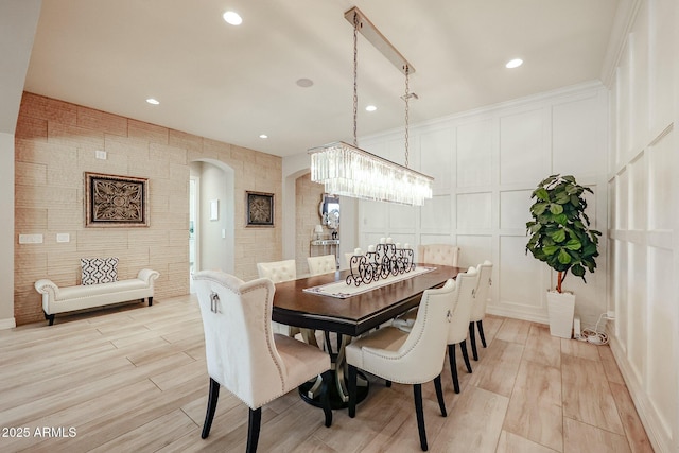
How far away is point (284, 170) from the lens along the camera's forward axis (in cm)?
682

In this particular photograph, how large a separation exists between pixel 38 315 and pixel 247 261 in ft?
10.3

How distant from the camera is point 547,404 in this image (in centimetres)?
201

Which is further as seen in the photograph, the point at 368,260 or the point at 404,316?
the point at 368,260

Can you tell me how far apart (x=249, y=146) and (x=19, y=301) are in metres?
4.17

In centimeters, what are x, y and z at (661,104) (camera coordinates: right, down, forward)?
(188, -71, 167)

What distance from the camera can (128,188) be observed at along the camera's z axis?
4488mm

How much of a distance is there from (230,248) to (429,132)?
443 cm

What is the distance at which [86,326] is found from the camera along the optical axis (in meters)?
3.60

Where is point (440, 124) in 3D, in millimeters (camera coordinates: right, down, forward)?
(1587, -1596, 4504)

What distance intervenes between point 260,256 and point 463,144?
461cm

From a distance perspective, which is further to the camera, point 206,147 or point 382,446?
point 206,147

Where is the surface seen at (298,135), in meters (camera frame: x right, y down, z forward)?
(-0.75, -1.67, 5.27)

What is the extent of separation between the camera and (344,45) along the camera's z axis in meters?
2.62

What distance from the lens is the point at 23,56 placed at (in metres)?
2.17

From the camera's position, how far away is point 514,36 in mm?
2504

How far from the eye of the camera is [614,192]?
9.66 feet

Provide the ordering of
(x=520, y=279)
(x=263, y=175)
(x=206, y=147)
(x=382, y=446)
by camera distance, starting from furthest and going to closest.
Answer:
(x=263, y=175), (x=206, y=147), (x=520, y=279), (x=382, y=446)

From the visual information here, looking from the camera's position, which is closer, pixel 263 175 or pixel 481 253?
pixel 481 253

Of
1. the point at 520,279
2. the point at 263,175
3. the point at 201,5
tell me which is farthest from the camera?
the point at 263,175

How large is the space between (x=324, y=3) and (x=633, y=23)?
7.73 ft

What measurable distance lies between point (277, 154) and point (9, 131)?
13.4 ft

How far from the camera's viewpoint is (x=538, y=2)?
2.12m
